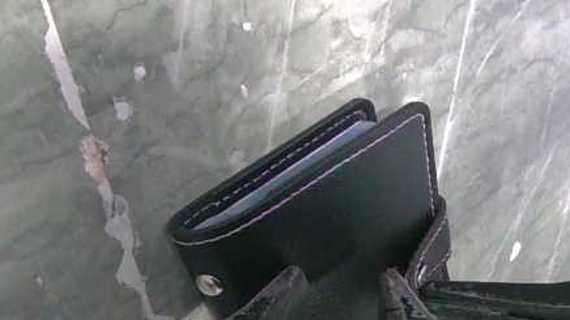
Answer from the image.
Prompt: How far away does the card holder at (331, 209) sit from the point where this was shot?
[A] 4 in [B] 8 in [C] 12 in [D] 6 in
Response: D

